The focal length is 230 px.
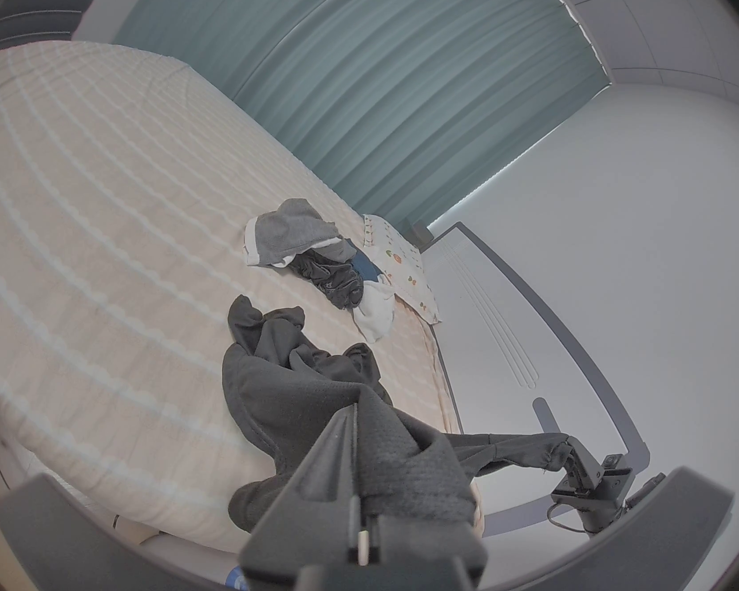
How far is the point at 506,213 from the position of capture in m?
1.151

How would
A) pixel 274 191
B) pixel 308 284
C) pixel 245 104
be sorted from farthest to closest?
pixel 245 104
pixel 274 191
pixel 308 284

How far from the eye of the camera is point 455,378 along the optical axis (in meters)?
0.768

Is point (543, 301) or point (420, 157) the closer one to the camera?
point (543, 301)

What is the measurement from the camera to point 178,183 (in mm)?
360

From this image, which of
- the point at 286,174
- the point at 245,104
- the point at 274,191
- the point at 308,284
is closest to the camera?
the point at 308,284

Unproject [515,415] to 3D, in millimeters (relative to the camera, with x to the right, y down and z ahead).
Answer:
(414, 338, 543)

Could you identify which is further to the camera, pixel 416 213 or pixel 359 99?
pixel 416 213

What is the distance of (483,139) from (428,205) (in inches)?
25.89

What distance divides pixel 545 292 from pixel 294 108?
1.768 meters

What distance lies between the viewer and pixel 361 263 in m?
0.648

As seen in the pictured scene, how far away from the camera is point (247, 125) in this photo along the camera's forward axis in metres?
0.873

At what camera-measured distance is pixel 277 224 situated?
1.493 feet

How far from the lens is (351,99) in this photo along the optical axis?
1222 millimetres

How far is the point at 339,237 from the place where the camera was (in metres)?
0.536

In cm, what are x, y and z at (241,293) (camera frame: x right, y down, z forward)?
(-22.0, -0.3, 36.4)

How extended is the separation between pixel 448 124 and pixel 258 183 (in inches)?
55.51

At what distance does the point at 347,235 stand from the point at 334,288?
1.518ft

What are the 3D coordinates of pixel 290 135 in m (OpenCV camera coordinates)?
(-0.538, -1.116, 1.345)

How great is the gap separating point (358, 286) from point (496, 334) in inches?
21.25

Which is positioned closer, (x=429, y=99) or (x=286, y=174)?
(x=286, y=174)

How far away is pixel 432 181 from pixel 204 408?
1.809 metres

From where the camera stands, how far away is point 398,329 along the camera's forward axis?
0.795m
